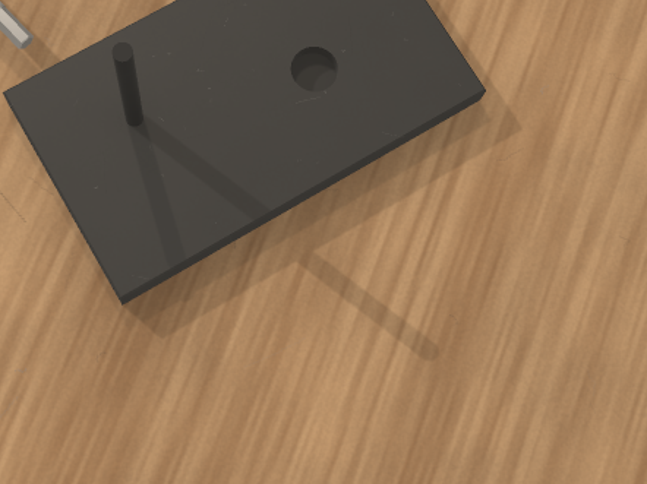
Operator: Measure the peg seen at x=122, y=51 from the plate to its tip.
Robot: 0.045 m
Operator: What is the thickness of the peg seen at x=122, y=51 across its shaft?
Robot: 0.004 m
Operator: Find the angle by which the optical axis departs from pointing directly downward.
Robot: 13°
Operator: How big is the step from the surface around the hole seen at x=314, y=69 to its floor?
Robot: 0.005 m
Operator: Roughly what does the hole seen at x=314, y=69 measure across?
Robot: 0.011 m
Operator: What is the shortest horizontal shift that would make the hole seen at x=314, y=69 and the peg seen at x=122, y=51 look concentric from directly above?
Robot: 0.043 m
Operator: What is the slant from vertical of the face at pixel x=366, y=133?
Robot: 90°
